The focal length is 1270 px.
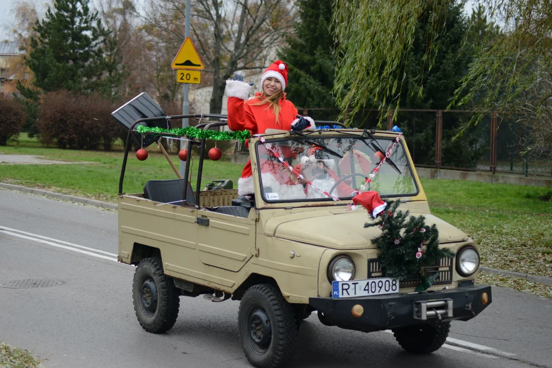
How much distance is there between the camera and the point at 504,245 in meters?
19.0

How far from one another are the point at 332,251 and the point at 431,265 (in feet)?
2.84

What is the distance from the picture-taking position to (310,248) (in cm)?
861

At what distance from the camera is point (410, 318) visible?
8556 mm

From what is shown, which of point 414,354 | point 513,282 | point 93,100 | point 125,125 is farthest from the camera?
point 93,100

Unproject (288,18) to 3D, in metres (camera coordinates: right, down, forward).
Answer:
(0.55, -7.64, 58.38)

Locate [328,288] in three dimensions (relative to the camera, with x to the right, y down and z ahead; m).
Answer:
(0.35, 0.69, 8.42)

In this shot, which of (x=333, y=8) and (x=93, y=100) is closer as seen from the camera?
(x=333, y=8)

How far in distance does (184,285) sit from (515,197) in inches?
808

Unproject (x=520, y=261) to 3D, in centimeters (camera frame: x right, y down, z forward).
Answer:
(336, 107, 1746)

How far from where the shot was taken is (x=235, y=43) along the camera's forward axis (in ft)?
191

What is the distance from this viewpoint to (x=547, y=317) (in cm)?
1316

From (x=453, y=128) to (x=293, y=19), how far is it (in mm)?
15453

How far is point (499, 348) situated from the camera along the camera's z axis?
10.9 metres

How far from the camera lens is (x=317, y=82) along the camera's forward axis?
4625 cm

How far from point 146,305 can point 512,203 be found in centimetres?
1807

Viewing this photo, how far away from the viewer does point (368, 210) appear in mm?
8897

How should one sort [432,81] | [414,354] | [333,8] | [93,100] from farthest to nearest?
[93,100] > [432,81] > [333,8] > [414,354]

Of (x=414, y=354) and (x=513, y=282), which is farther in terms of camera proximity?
(x=513, y=282)

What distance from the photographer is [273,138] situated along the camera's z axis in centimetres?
998

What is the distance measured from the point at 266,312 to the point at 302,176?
1.35 meters

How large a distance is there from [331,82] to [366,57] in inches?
1146

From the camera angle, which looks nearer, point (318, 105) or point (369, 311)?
point (369, 311)
